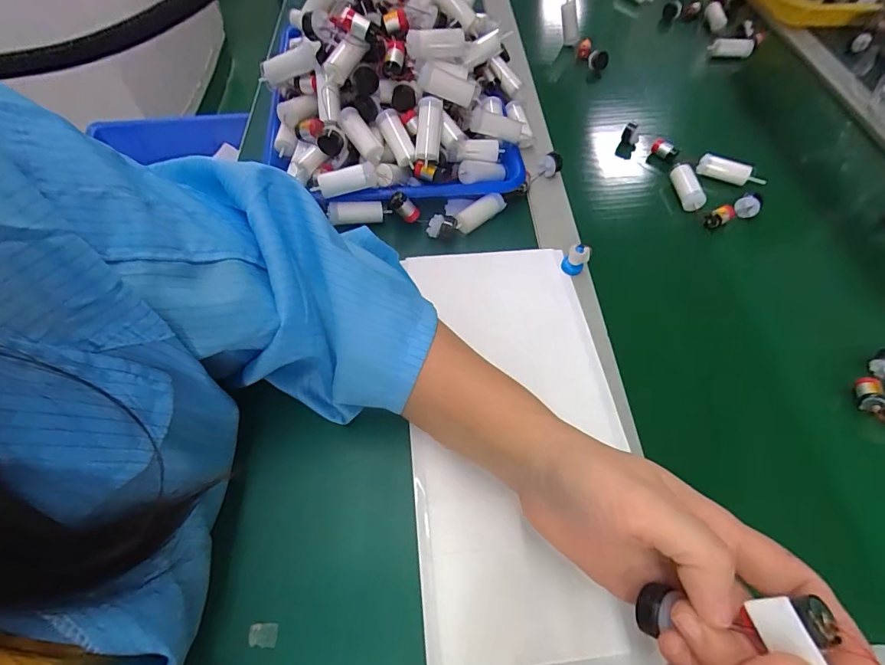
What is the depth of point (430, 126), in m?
0.38
